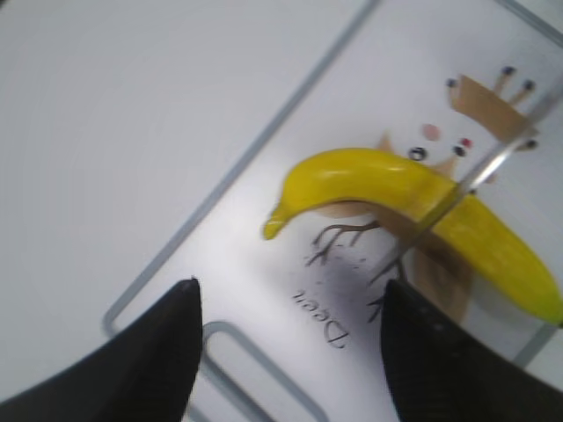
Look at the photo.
[request] How far forward along the gripper's axis does the plastic banana seen at (380, 178) sit relative to the gripper's fingertips? Give it in centimeters. Tell me briefly.
[reply] Close to 15.6 cm.
[request] gripper has to go right for the plastic banana seen at (380, 178)? Reply YES or NO.
[reply] YES
